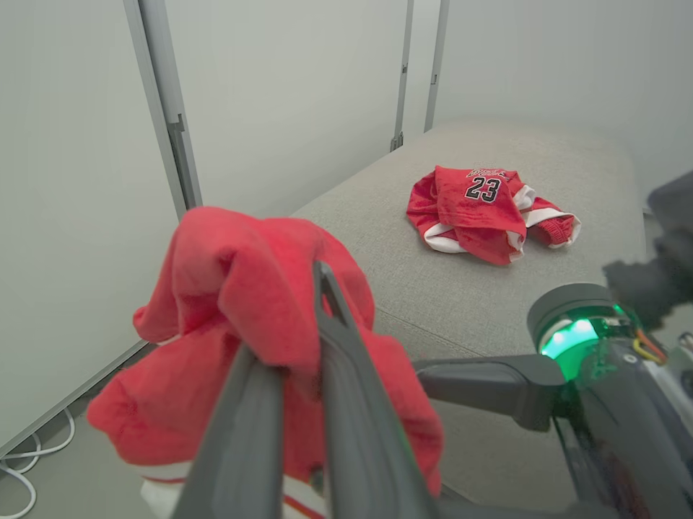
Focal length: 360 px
(1) Along the viewing direction, how far away is point (x=613, y=98) (meters)?
Solution: about 1.117 meters
(2) So which is further, point (x=1, y=68) or point (x=579, y=341)?
Solution: point (x=1, y=68)
(3) is the camera less than 1 meter away from point (x=102, y=207)
Solution: yes
(4) Would point (x=45, y=197) be farther from the viewpoint than point (x=550, y=317)?
Solution: yes
(5) What's the camera's distance to point (x=621, y=471) (meters)?
Solution: about 0.104 meters
